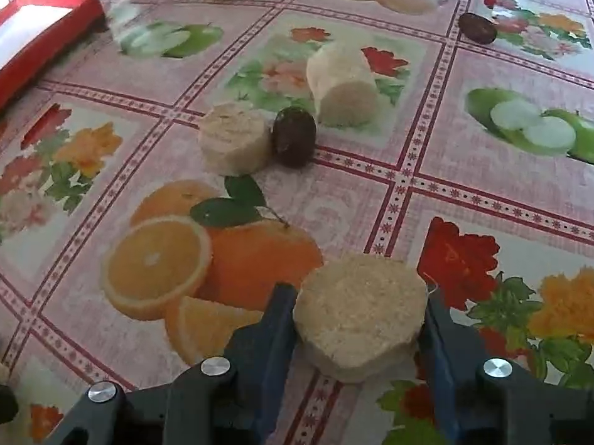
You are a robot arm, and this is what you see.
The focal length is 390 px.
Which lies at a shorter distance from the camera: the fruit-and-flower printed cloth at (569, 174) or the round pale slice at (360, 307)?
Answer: round pale slice
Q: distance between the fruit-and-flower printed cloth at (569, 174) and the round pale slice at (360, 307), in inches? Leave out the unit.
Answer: 4.9
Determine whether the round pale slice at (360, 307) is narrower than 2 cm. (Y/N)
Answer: N
